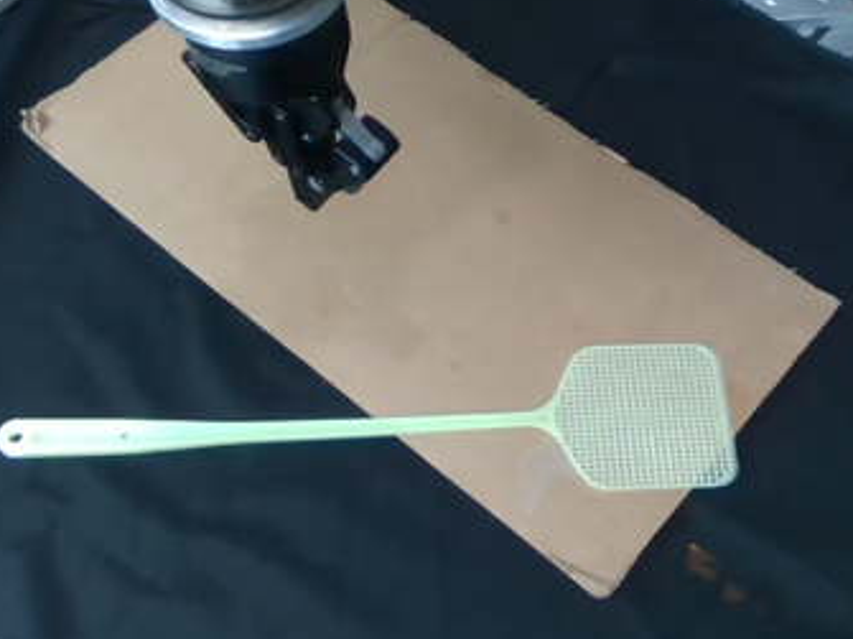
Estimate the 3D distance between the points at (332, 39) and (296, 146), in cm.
7.7
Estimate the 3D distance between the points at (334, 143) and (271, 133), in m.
0.035
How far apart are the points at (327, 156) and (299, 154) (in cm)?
2.2
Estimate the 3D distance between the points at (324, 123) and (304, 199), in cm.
10.9
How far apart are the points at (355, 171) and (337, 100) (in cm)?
3.5
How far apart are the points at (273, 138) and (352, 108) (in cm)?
6.3
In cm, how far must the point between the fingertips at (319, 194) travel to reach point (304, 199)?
1.2
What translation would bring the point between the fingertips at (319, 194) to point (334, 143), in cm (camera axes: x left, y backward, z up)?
-1.5, 4.5, 2.3
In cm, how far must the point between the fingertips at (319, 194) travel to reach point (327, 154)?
5.5
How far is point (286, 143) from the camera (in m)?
0.588
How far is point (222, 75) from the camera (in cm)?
51.9
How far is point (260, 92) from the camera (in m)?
0.525
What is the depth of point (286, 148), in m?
0.593
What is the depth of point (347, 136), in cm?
56.3
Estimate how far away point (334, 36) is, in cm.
52.5
